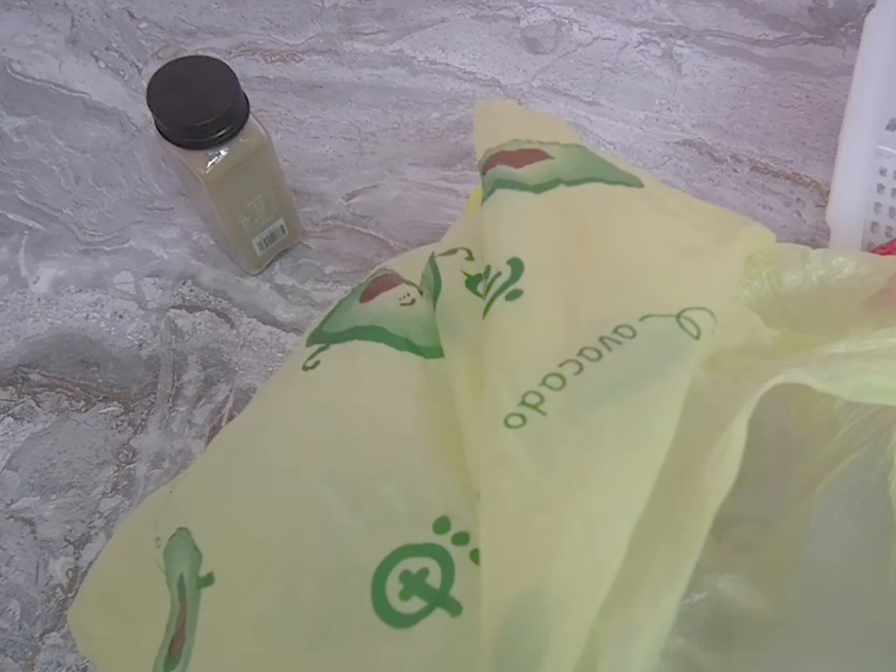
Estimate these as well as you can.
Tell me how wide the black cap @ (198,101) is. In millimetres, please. Looks like 42 millimetres.
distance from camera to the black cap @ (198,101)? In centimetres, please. 30.2 centimetres, roughly.
